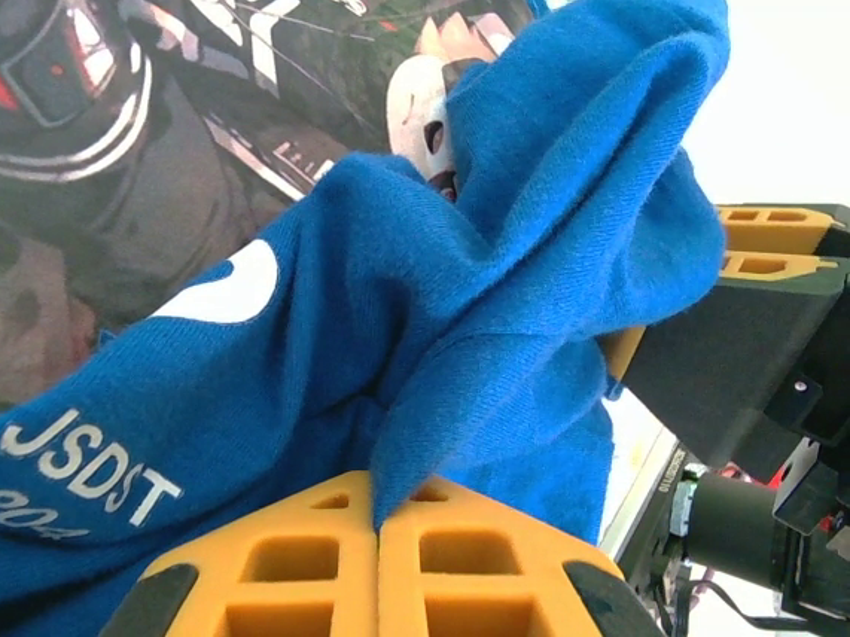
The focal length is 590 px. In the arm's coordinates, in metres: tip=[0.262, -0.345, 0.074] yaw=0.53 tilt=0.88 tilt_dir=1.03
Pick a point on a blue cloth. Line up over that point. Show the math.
Blue cloth: at (405, 332)
Spot straight below the gripper: (323, 476)
Gap right in the image ≈ 0.003 m
Gap up in the image ≈ 0.027 m
Image right, in the arm's axes = (cos(yaw), sin(yaw)) = (cos(0.53), sin(0.53)) = (0.863, 0.506)
Image up, in the arm's axes = (-sin(yaw), cos(yaw)) = (-0.506, 0.863)
Move = gap right × image right + gap up × image up = 0.003 × (0.863, 0.506) + 0.027 × (-0.506, 0.863) = (-0.011, 0.025) m
New position = tip + move = (0.262, -0.345) + (-0.011, 0.025) = (0.251, -0.320) m
Distance to move = √((-0.011)² + 0.025²) = 0.027 m
Lined up to begin with (within 0.02 m)? 0.027 ≥ 0.02, so no
